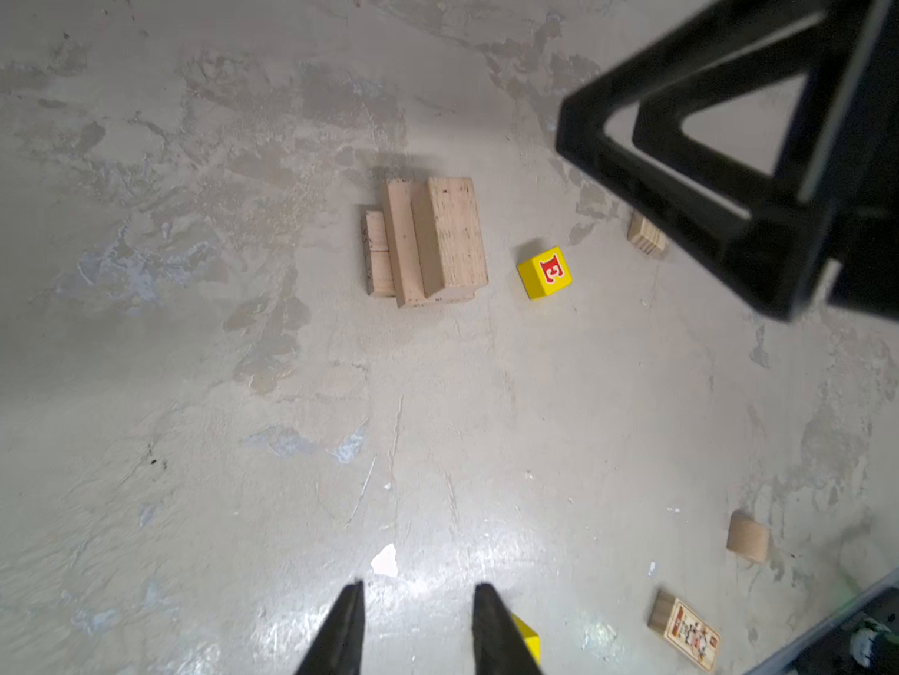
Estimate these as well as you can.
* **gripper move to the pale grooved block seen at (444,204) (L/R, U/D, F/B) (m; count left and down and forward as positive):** -0.017, -0.052, 0.172
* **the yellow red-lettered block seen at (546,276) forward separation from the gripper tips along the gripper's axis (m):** 0.221
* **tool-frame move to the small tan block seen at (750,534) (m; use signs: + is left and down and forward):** -0.296, 0.212, 0.176
